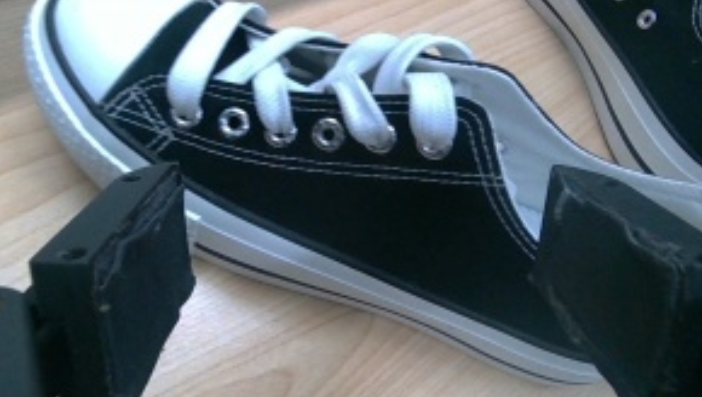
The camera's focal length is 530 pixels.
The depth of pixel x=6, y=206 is 17.7 centimeters.
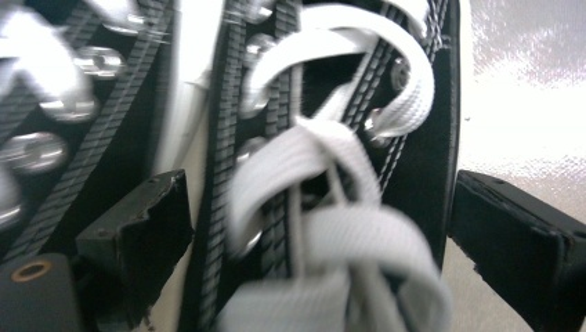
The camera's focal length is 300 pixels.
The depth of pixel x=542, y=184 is 26.8 centimeters.
